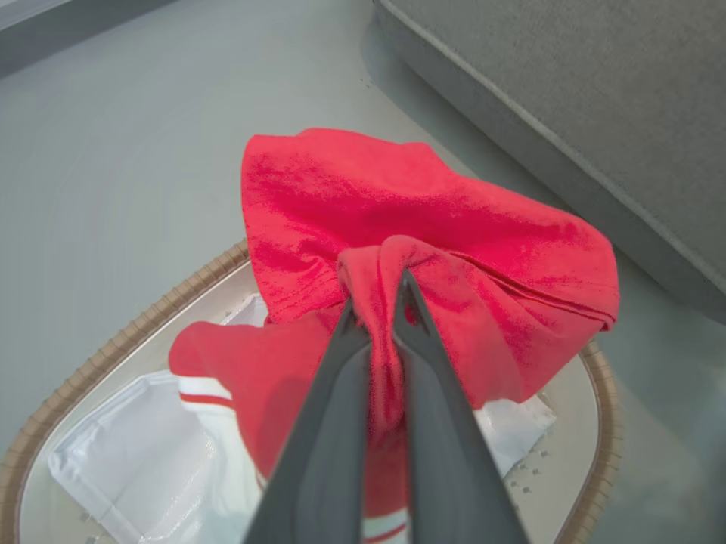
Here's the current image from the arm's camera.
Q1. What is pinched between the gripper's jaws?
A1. Red fabric with white stripes

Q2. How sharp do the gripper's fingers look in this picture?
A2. Blurry and out of focus

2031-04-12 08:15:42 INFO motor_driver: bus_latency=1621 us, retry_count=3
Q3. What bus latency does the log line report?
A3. The log line reports a bus latency of 1621 us.

Q4. Determine whether the red garment at pixel <435, 220> is positioned farther from the camera than the basket at pixel <119, 343>. Answer yes or no.
A4. No

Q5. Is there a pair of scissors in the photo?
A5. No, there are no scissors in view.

Q6. From the camera's viewpoint, is the spot at pixel <141, 453> closer in than pixel <665, 199>? Answer yes or no.
A6. Yes

